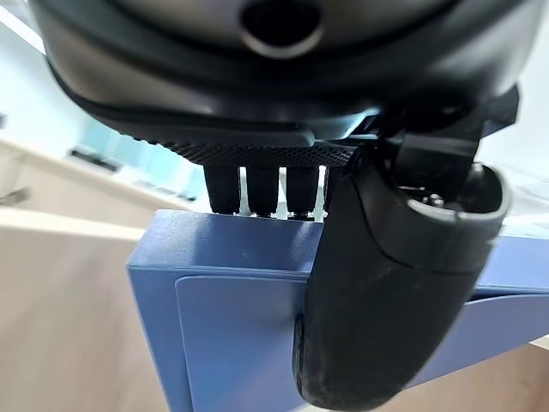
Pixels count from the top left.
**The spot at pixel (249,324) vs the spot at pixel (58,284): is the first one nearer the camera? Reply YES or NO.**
YES

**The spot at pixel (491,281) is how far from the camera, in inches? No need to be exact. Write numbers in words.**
five inches

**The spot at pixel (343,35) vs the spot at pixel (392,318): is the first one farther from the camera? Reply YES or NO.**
NO

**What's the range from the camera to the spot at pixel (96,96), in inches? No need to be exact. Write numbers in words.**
two inches

